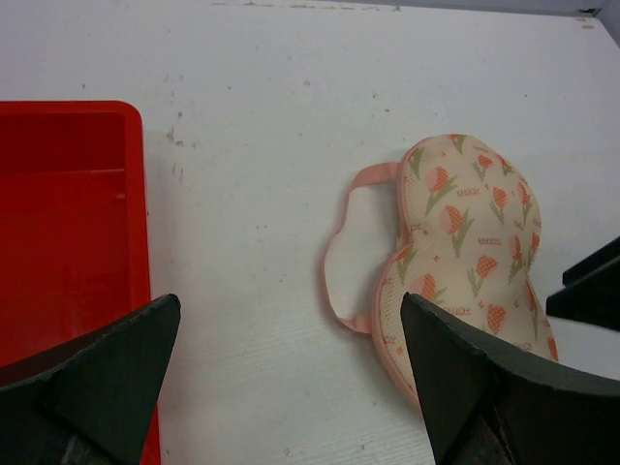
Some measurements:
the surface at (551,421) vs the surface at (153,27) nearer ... The surface at (551,421).
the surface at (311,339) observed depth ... 34.5 cm.
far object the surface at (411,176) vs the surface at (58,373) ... The surface at (411,176).
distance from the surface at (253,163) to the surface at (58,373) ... 35.2 cm.
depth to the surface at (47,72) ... 40.0 cm.
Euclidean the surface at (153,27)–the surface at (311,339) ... 41.7 cm.
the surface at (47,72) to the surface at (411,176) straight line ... 40.1 cm.
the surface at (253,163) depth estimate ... 41.0 cm.
